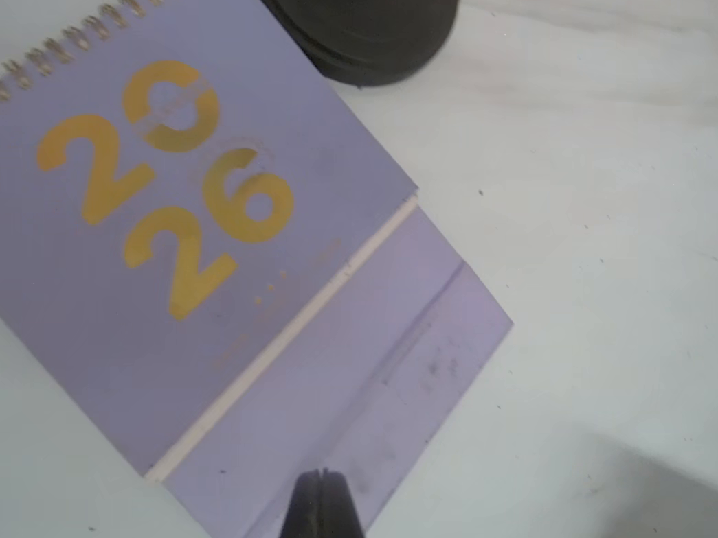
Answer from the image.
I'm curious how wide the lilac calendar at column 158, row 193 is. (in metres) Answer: 0.149 m.
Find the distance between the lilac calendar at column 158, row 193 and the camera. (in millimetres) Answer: 173 mm.
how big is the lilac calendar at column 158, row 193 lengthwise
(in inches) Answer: 8.4 in.
